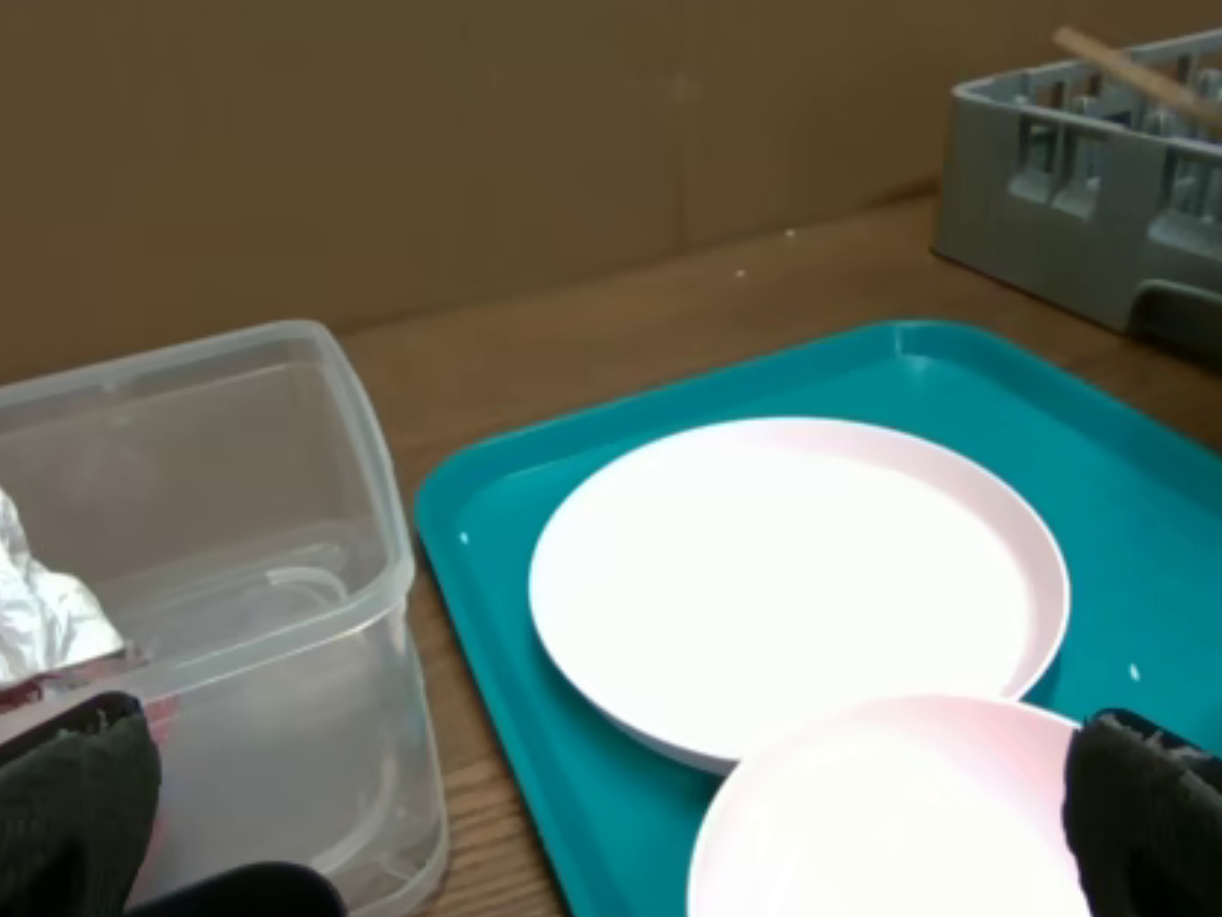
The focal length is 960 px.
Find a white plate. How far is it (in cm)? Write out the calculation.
Location: (794, 568)
Endpoints: (545, 641), (1035, 517)
Apparent size = sqrt((1035 - 545)^2 + (641 - 517)^2) = 505 px
True size ≈ 18.3 cm
Depth = focal length * true size / apparent size = 960 * 18.3 / 505 = 34.8 cm
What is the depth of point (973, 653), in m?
0.313
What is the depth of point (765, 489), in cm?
40.0
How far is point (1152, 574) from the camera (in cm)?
34.4
